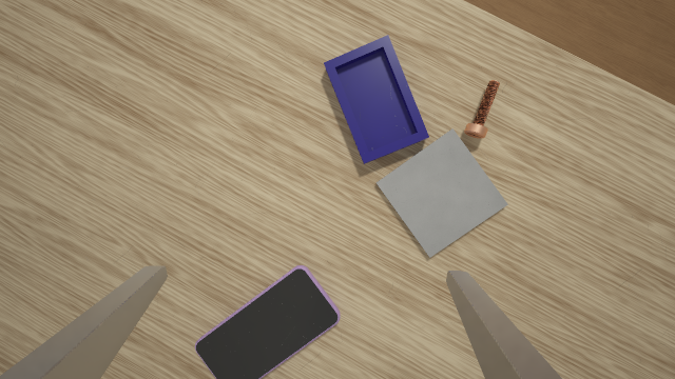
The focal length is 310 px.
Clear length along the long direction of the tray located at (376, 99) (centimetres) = 8.4 cm
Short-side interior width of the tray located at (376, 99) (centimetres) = 4.8 cm
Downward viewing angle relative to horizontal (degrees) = 86 degrees
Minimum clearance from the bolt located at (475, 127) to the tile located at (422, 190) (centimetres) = 0.6 cm
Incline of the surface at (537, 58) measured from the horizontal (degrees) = 0 degrees
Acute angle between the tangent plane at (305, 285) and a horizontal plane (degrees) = 0 degrees
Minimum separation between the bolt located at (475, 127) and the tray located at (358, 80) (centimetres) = 3.4 cm
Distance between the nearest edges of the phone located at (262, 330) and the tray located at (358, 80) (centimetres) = 11.6 cm
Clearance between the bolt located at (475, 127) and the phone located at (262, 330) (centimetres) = 19.8 cm
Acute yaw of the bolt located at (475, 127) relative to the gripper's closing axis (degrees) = 71 degrees
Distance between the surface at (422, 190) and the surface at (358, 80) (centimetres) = 12.0 cm
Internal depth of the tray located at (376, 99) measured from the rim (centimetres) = 0.8 cm
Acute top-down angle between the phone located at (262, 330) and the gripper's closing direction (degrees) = 38 degrees
